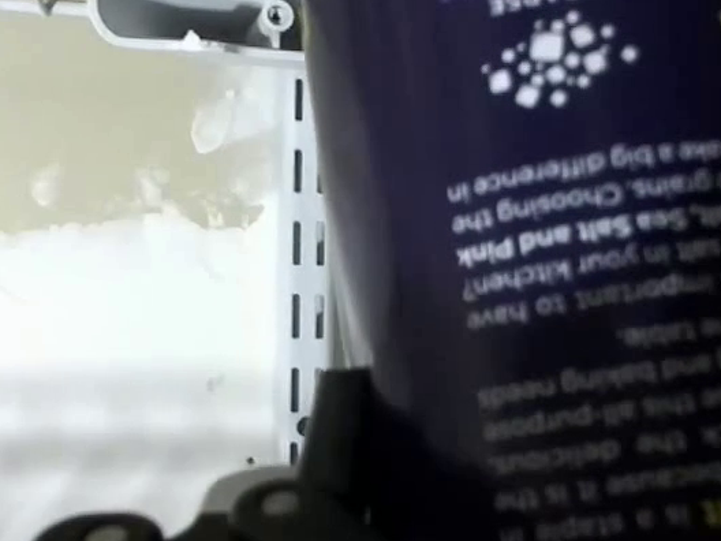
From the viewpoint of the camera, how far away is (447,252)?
0.419 feet

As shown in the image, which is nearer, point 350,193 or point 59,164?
point 350,193

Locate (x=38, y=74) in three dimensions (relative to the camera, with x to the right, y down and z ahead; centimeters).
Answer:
(-13.7, -8.4, 44.3)

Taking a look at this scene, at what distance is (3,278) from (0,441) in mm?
68

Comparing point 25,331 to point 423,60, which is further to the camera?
point 25,331

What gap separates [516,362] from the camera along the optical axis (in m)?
0.121

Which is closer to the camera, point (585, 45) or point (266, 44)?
point (585, 45)

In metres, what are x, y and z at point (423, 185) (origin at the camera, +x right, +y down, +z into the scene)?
(0.008, -0.011, 0.131)

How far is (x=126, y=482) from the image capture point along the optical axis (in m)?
0.436

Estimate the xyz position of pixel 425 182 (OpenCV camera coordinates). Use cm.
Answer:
(0.9, -1.1, 13.1)

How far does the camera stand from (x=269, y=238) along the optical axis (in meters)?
0.452

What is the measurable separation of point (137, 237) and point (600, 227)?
34.8 cm

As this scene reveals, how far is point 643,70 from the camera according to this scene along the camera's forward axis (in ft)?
0.403

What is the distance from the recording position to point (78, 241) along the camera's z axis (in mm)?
441

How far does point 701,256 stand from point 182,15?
0.274 meters

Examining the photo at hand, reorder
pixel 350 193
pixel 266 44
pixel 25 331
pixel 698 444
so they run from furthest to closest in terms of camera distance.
pixel 25 331 → pixel 266 44 → pixel 350 193 → pixel 698 444

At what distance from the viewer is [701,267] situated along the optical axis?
11.8 cm

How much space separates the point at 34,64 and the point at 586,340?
0.378 m

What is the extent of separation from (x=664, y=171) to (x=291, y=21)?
0.263 metres

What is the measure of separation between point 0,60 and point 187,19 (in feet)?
0.413

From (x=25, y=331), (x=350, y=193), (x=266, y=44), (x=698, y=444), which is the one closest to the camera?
(x=698, y=444)

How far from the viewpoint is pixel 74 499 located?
0.432m

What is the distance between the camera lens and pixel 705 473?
11.3cm
